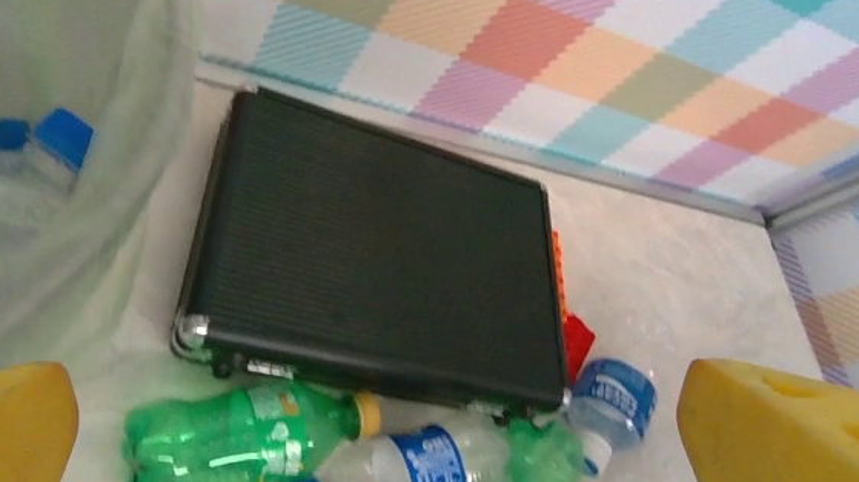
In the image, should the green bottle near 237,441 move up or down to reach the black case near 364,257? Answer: Up
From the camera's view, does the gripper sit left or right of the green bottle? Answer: Right
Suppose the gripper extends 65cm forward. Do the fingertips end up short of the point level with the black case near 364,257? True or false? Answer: False
